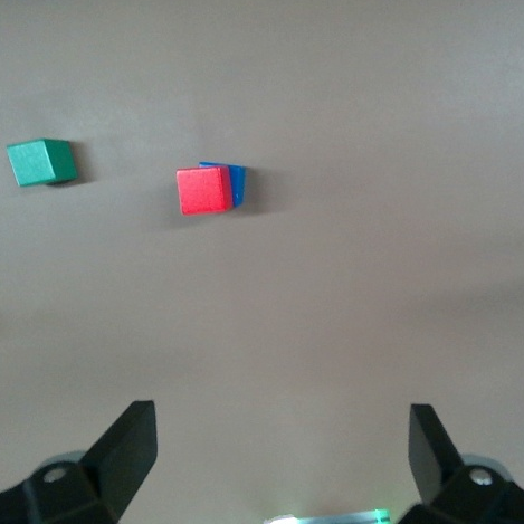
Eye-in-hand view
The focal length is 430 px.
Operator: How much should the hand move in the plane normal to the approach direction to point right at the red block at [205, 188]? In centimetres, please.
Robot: Left by 10.8 cm; up by 9.9 cm.
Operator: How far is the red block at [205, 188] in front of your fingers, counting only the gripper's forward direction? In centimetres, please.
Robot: Approximately 32.5 cm.
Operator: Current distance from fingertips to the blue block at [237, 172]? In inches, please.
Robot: Approximately 15.9 in.
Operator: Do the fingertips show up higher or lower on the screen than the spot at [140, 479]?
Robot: Higher.
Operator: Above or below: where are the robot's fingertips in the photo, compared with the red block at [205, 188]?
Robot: Below.
